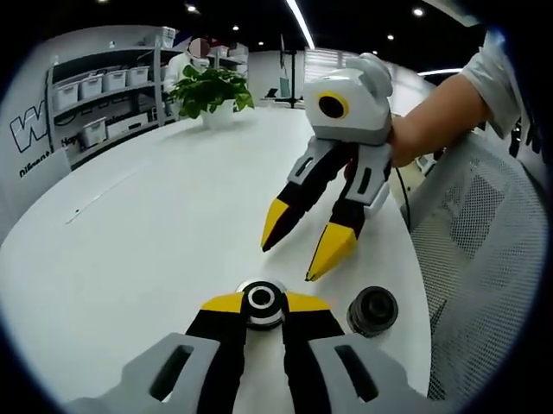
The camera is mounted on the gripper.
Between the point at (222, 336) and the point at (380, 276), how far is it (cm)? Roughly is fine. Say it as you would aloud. Sixteen centimetres
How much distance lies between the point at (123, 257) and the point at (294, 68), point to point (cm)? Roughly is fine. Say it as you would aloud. Two hundred twenty-seven centimetres
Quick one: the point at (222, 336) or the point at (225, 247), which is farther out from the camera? The point at (225, 247)
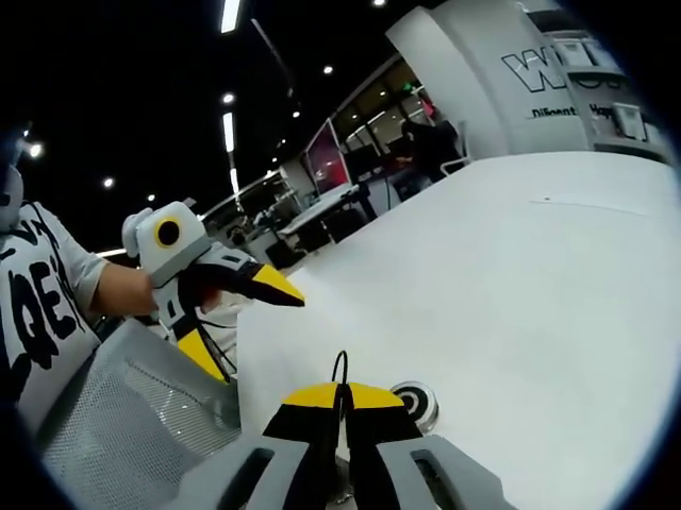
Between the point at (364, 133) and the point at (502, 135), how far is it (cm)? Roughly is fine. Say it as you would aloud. Two hundred seventy-eight centimetres
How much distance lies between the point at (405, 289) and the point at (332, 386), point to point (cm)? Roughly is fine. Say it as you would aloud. Twenty-one centimetres
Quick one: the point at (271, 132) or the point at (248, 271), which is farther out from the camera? The point at (271, 132)
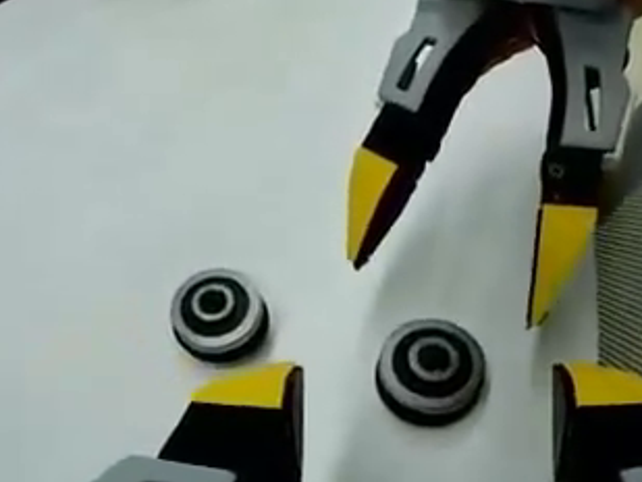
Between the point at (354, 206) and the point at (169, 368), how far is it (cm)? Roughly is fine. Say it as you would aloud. Eleven centimetres
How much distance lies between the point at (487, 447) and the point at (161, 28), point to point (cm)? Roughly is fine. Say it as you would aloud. Fifty-four centimetres
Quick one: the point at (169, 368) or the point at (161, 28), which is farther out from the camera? The point at (161, 28)
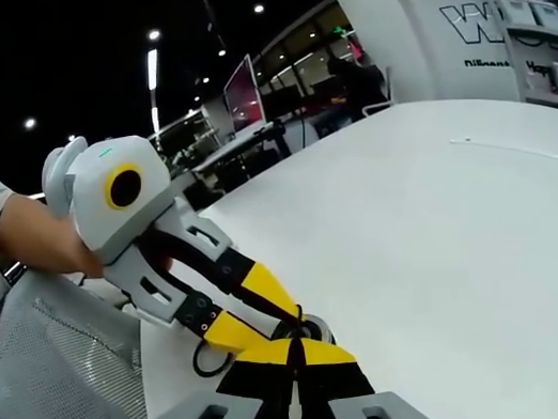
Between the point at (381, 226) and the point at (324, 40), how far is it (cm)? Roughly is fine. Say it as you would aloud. Three hundred seventy centimetres
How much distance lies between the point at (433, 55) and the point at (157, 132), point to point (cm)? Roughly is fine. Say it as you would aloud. Five hundred three centimetres
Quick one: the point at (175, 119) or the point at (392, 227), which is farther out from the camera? The point at (175, 119)
